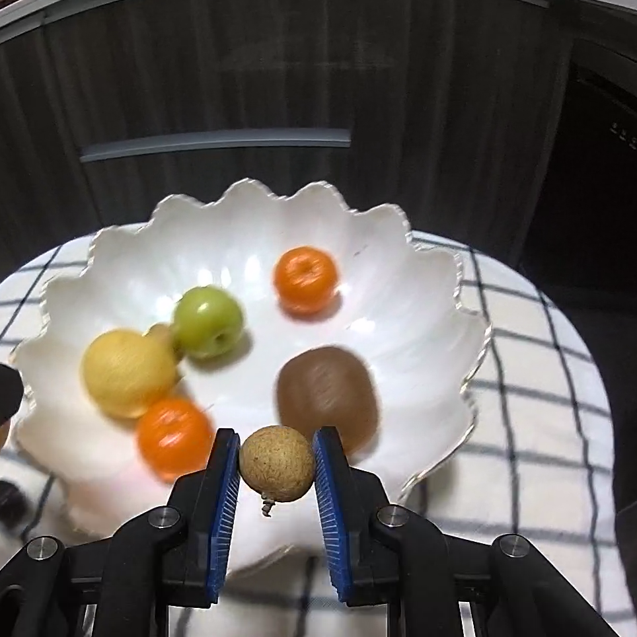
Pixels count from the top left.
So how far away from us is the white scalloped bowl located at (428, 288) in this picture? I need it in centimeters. 25.6
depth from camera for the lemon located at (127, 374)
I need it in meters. 0.224
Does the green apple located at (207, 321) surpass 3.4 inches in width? nope
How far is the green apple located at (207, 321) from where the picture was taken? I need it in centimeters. 25.5
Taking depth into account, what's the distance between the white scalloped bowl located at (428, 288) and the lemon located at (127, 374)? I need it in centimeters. 19.6
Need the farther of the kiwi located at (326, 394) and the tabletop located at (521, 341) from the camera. tabletop
